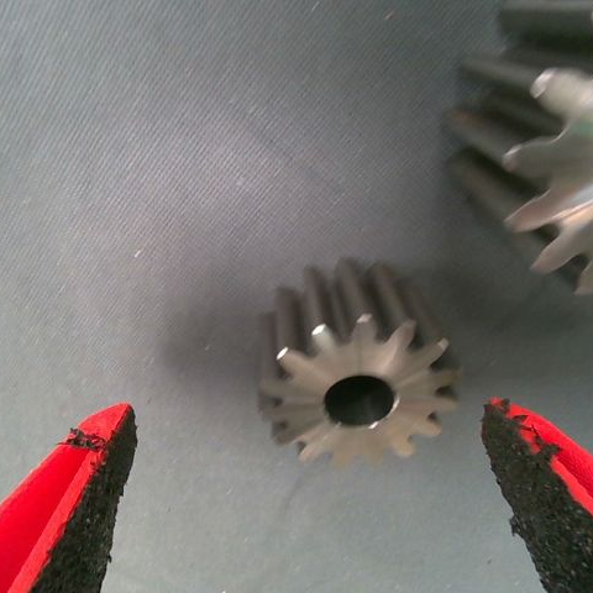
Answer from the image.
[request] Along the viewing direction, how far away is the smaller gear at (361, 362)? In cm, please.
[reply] Approximately 9.5 cm.
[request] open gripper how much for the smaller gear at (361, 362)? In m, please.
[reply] Somewhere near 0.041 m.
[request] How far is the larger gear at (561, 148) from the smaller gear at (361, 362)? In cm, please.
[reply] Around 5.1 cm, point to point.
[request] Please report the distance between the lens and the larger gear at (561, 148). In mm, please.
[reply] Maybe 69 mm.
